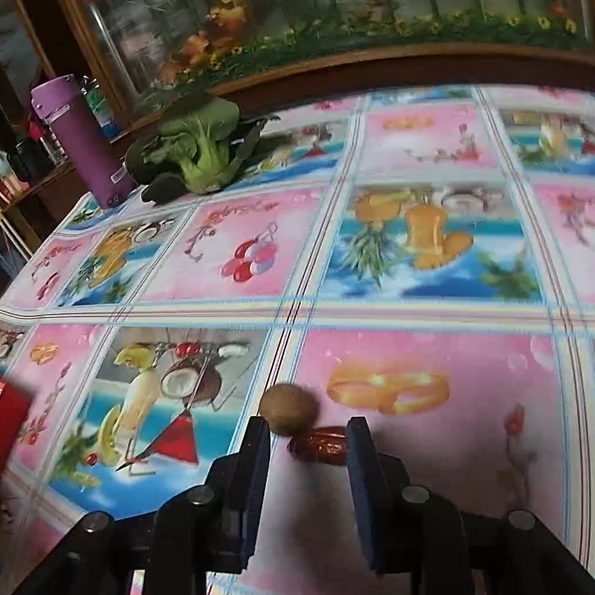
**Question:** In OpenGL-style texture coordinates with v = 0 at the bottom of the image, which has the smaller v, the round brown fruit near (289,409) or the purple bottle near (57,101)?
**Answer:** the round brown fruit

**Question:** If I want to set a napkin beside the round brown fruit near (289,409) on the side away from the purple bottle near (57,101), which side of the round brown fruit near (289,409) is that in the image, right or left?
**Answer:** right

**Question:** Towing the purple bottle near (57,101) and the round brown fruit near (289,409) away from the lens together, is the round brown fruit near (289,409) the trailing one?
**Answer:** yes

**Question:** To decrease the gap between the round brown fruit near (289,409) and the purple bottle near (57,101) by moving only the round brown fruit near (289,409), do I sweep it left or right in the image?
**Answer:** left

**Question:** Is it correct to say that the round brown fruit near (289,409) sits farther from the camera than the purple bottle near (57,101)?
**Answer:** no

